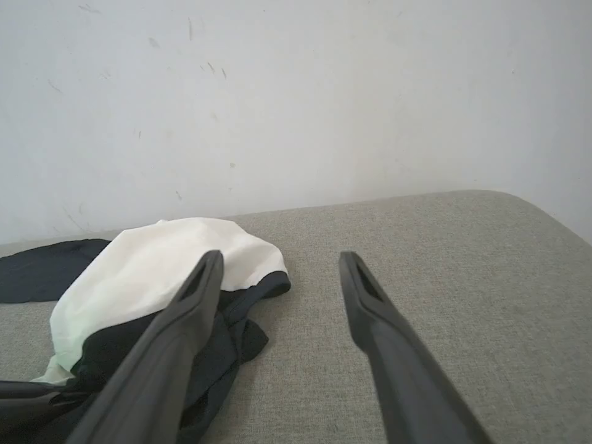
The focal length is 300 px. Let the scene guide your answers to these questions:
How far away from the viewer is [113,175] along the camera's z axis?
58.1 cm

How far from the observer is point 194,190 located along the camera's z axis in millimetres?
596

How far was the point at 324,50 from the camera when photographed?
1.509 ft

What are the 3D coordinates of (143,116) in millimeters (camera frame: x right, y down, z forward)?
(-267, -185, 519)

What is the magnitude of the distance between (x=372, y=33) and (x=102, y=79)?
1.439 ft

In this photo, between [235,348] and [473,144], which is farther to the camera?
[473,144]

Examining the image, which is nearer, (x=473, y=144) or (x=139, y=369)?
(x=139, y=369)

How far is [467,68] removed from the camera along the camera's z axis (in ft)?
1.538

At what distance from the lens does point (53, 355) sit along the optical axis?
24.4 centimetres

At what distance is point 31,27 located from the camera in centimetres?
44.6

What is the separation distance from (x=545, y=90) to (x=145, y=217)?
75.4 cm

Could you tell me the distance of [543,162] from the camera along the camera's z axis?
54.8 centimetres

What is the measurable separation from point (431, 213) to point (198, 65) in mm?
413

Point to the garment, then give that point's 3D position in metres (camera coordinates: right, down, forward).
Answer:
(148,278), at (-0.127, 0.049, 0.257)

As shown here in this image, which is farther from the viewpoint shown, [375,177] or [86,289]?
[375,177]

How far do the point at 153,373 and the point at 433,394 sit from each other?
0.059 m

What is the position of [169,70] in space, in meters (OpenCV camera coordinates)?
(-0.205, -0.244, 0.478)

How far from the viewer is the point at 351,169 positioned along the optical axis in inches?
22.18
